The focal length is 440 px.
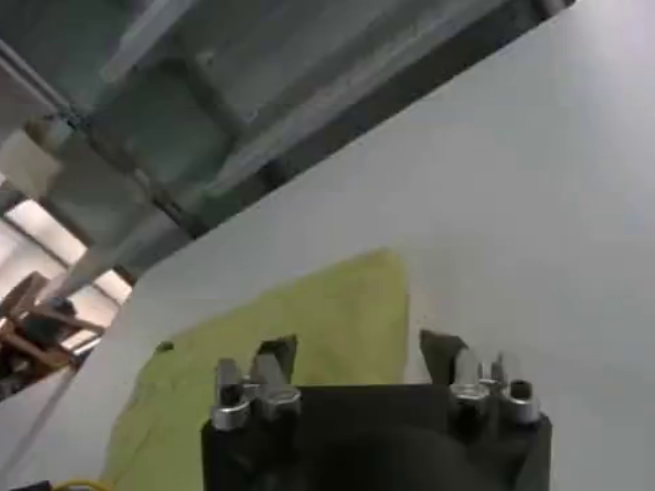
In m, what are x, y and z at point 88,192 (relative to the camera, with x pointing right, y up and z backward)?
(-0.955, 0.210, -1.817)

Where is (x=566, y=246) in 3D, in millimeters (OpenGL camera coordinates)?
(126, 0, -226)

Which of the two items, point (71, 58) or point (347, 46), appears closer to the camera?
point (71, 58)

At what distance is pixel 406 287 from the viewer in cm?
28.6

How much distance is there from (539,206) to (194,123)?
1235 mm

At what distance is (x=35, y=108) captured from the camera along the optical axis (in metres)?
1.627

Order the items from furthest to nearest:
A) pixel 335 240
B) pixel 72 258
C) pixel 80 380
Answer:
1. pixel 72 258
2. pixel 80 380
3. pixel 335 240

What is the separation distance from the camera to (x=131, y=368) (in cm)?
51.3

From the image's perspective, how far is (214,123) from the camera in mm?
1406

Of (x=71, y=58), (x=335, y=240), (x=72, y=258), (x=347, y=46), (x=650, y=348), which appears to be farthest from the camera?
(x=72, y=258)

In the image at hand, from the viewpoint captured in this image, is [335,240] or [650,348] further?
[335,240]

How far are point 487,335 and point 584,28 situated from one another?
30.3cm

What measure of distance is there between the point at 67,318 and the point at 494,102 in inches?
103.24

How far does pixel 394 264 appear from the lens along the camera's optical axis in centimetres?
30.8

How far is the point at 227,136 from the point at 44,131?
1.624 ft

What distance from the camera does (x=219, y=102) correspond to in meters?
1.438

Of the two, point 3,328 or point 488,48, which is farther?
point 3,328

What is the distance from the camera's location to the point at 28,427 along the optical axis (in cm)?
61.0

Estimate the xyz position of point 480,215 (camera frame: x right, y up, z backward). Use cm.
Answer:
(10.2, 2.0, -28.9)

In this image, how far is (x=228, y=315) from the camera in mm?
433

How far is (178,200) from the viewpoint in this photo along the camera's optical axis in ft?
3.786

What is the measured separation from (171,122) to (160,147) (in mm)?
114

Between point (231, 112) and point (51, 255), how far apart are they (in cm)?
163.0
